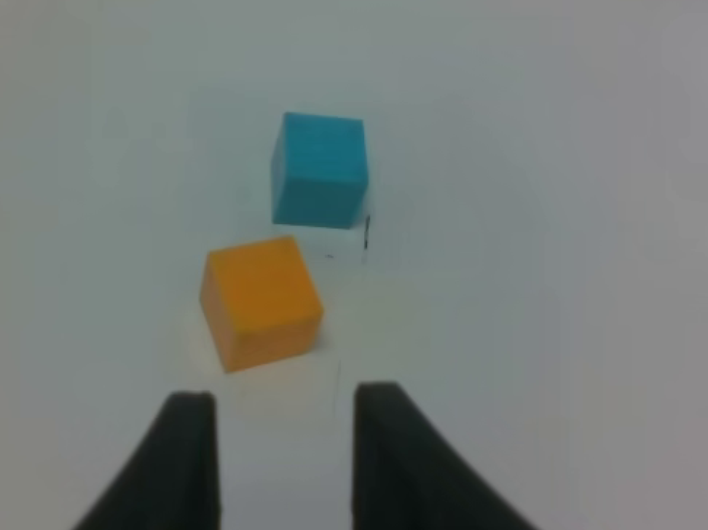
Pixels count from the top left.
What is the projected distance from the fingertips to the orange cube located at x=260, y=303 along the approach direction?
(a) 474mm (b) 226mm (c) 327mm

(b) 226mm

Looking at this frame, how far are the fingertips from the blue cube located at x=318, y=168?
(a) 301mm (b) 466mm

(a) 301mm

